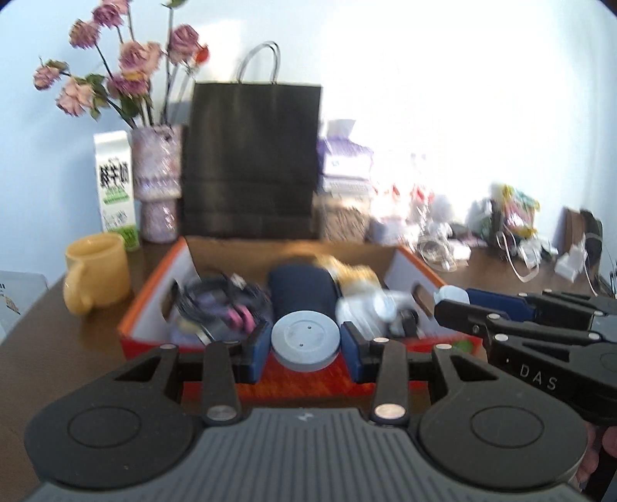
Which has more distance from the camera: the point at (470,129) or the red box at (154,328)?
point at (470,129)
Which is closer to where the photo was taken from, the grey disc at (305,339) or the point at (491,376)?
point at (491,376)
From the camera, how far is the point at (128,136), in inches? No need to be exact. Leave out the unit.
18
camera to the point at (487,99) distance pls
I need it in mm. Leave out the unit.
626
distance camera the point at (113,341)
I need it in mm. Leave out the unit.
269
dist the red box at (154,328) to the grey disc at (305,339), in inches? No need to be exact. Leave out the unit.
7
